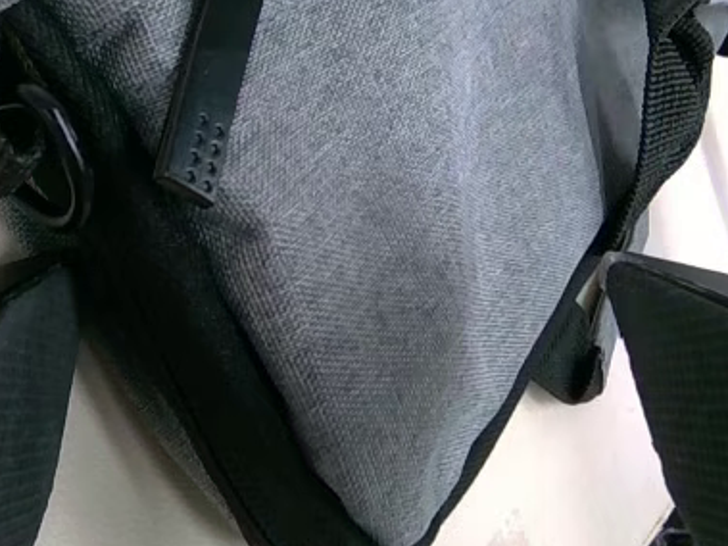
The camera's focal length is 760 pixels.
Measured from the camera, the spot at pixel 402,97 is 10.9 centimetres away.
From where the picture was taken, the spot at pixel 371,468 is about 10.5 centimetres away.
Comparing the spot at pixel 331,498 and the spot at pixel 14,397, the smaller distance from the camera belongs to the spot at pixel 14,397.
